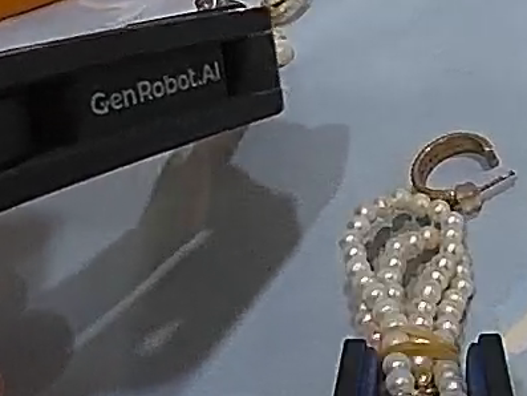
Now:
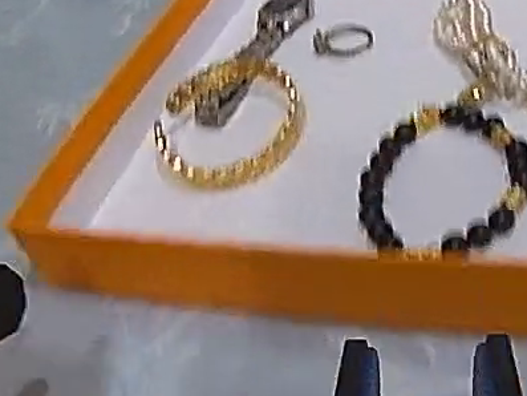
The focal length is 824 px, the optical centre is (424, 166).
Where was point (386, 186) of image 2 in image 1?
out of view
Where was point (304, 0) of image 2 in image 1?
out of view
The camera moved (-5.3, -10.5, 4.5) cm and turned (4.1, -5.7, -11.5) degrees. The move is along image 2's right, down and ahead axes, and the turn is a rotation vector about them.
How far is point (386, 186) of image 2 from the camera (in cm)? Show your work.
In image 1: out of view, so can't triangulate
Depth ≈ 27.2 cm
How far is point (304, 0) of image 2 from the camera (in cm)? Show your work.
In image 1: out of view, so can't triangulate
Depth ≈ 36.1 cm
